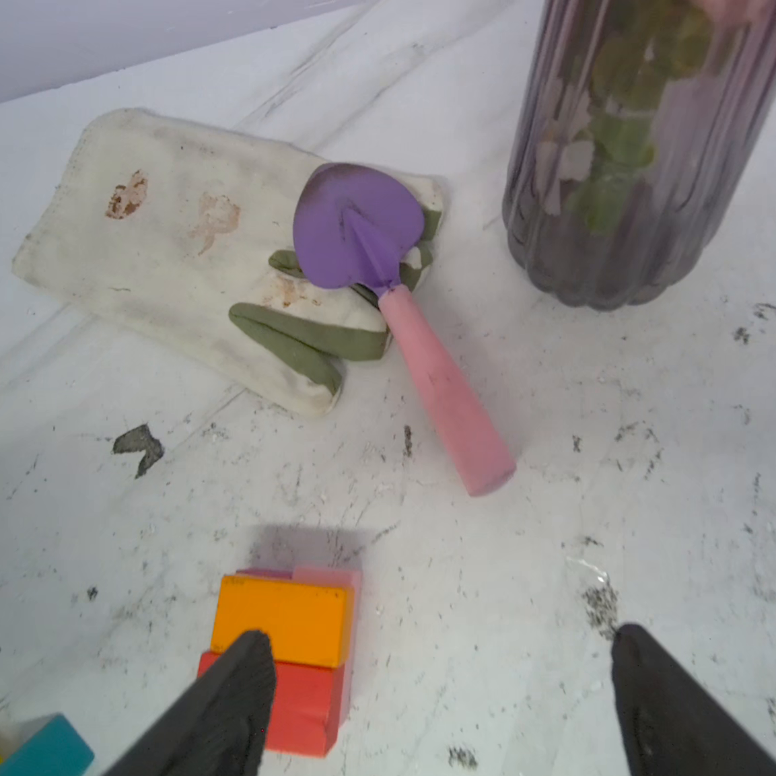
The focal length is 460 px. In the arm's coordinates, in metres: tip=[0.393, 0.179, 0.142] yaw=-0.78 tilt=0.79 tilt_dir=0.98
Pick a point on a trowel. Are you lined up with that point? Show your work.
Trowel: at (448, 399)
Going straight down, the gripper lands at: (482, 590)
Error right in the picture ≈ -0.010 m
Error up in the picture ≈ 0.079 m
Picture right, in the arm's axes = (cos(yaw), sin(yaw)) = (cos(-0.78), sin(-0.78)) = (0.711, -0.703)
Picture up, in the arm's axes = (-sin(yaw), cos(yaw)) = (0.703, 0.711)
Move = error right × picture right + error up × picture up = -0.010 × (0.711, -0.703) + 0.079 × (0.703, 0.711) = (0.048, 0.063) m
New position = tip + move = (0.393, 0.179) + (0.048, 0.063) = (0.441, 0.242) m
Distance to move = √(0.048² + 0.063²) = 0.079 m
Lined up (within 0.02 m)? 0.079 ≥ 0.02, so no
